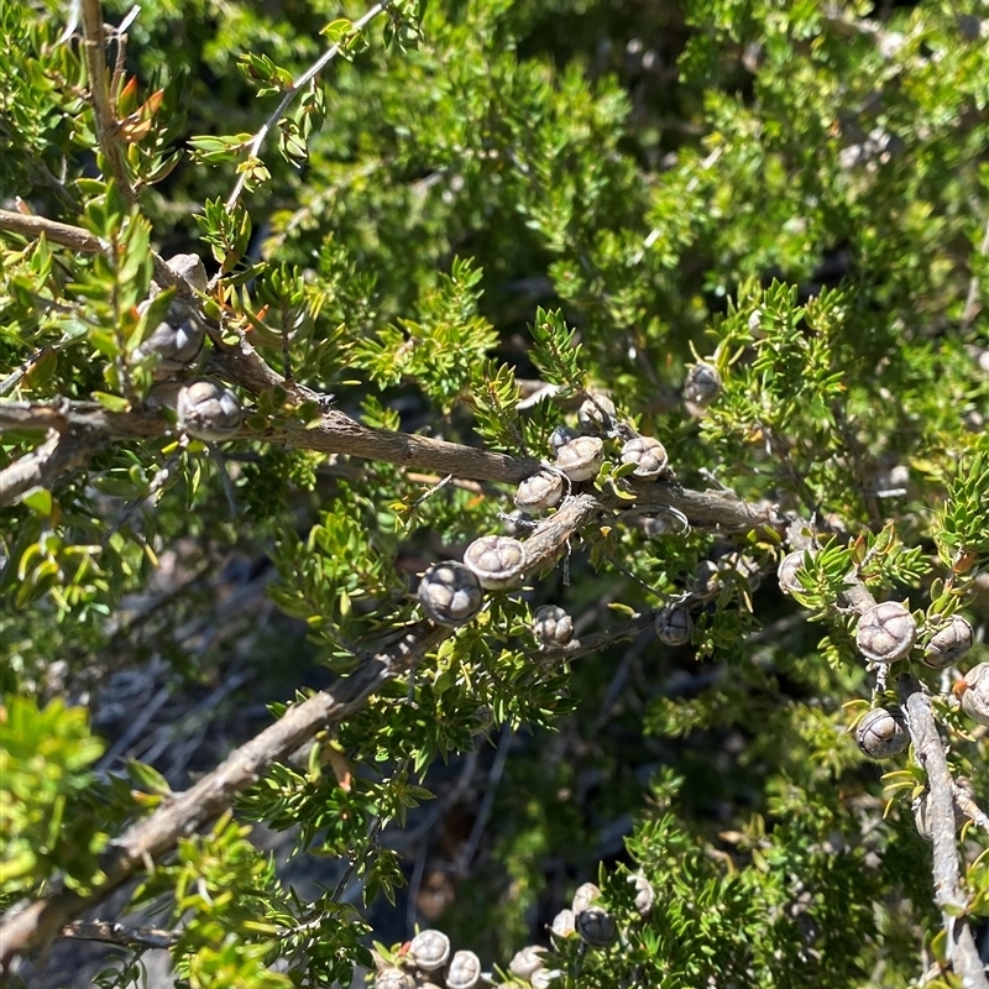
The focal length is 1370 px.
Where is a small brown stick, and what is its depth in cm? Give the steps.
Location: (120, 933)
Opposite edges: (62, 927), (177, 941)
Apparent size = sqrt((177 - 62)**2 + (941 - 927)**2) = 116 px
Real size ~ 1.4 cm
Distance from the camera = focal length * real size / apparent size = 1370 * 1.4 / 116 = 16.5 cm
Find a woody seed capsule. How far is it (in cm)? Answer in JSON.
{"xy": [885, 632], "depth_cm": 17.0}
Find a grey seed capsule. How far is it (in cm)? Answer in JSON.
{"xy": [208, 411], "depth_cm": 15.1}
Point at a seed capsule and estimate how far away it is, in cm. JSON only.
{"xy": [172, 340], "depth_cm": 15.2}
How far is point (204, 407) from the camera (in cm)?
15.1
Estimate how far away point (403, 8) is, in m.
0.184
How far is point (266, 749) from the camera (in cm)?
15.5
